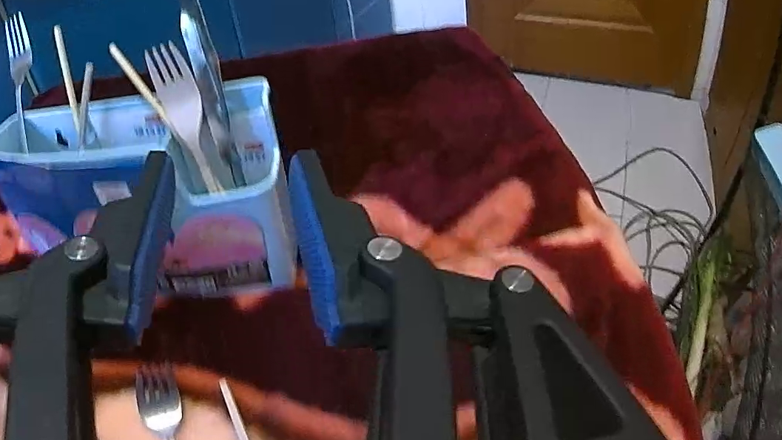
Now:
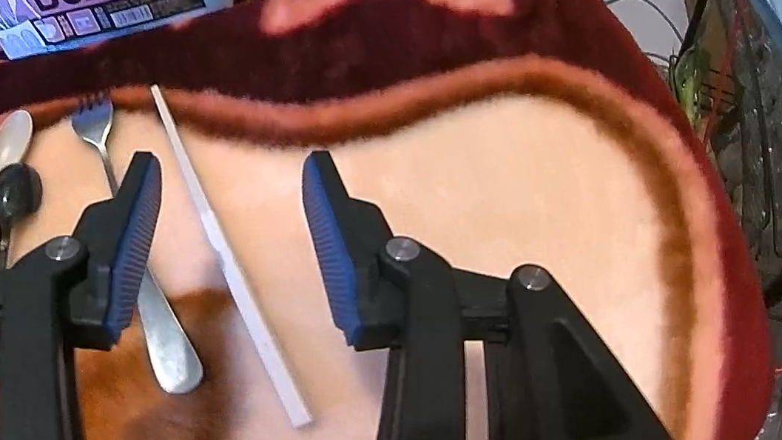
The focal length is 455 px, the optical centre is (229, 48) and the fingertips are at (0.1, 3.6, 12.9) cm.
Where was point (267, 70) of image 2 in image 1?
[337, 381]
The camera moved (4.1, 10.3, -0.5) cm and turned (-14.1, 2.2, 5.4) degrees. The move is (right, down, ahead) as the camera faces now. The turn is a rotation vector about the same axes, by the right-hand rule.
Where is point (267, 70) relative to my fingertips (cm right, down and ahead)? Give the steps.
Match in image 1: (337, 381)
Lens distortion: too large to triangulate
Estimated depth ≈ 22.4 cm
Right of the camera = (x − centre x) × depth / focal length = (267 − 229) × 22.4 / 455 = 1.9 cm
Down from the camera = (y − centre y) × depth / focal length = (70 − 48) × 22.4 / 455 = 1.1 cm
Offset = (right, down, depth) − fingertips = (1.9, 1.1, 22.4) − (0.1, 3.6, 12.9) = (1.8, -2.5, 9.5) cm
Between the fingers? no
